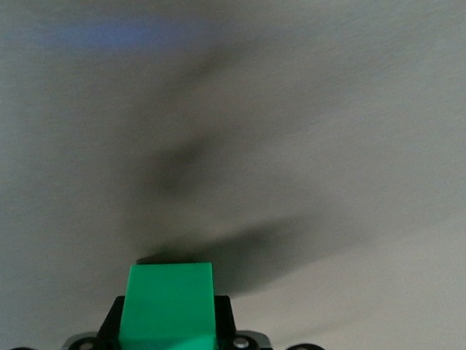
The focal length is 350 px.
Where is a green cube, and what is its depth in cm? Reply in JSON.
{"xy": [171, 323], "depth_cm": 12.7}
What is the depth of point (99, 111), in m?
0.116
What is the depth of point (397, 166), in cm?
13.5
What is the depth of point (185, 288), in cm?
14.0
